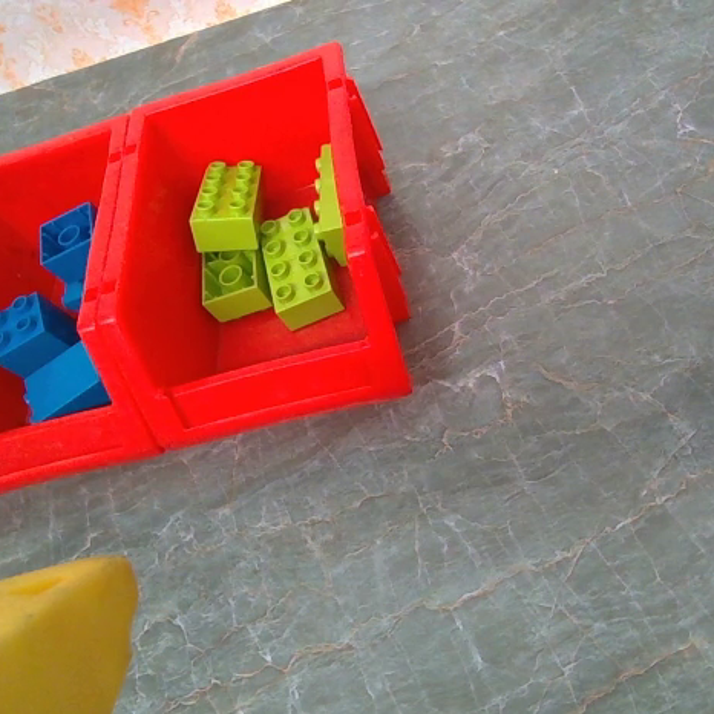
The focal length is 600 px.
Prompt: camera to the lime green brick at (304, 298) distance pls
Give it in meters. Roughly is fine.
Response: 0.31 meters

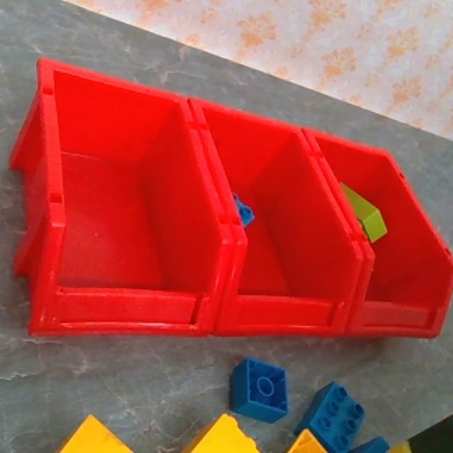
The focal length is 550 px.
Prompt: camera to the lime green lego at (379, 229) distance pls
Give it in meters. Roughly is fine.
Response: 0.53 meters

